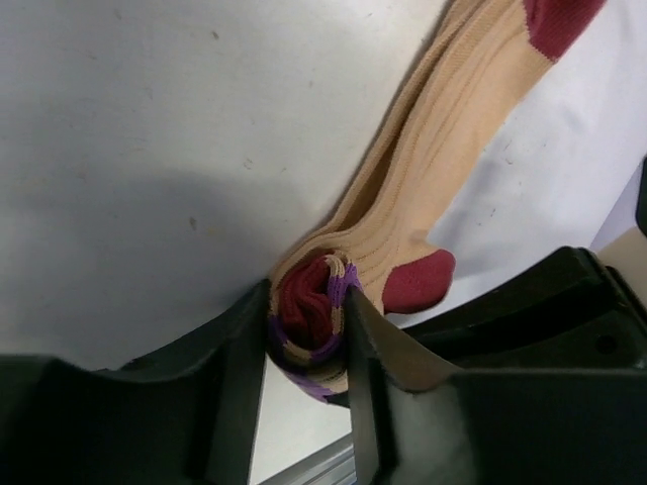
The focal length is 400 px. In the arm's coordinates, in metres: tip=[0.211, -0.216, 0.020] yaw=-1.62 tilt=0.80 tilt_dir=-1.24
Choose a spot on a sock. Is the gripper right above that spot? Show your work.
Sock: at (492, 50)
Where the gripper would land: (306, 292)
Error right in the image ≈ 0.113 m
Error up in the image ≈ 0.072 m
Image right, in the arm's axes = (cos(yaw), sin(yaw)) = (cos(-1.62), sin(-1.62)) = (-0.049, -0.999)
Image up, in the arm's axes = (-sin(yaw), cos(yaw)) = (0.999, -0.049)
Move = error right × image right + error up × image up = 0.113 × (-0.049, -0.999) + 0.072 × (0.999, -0.049) = (0.066, -0.116) m
Target = tip + move = (0.211, -0.216) + (0.066, -0.116) = (0.277, -0.332) m
Length of the move = √(0.066² + (-0.116)²) = 0.133 m
Lined up (within 0.02 m)? 0.133 ≥ 0.02, so no
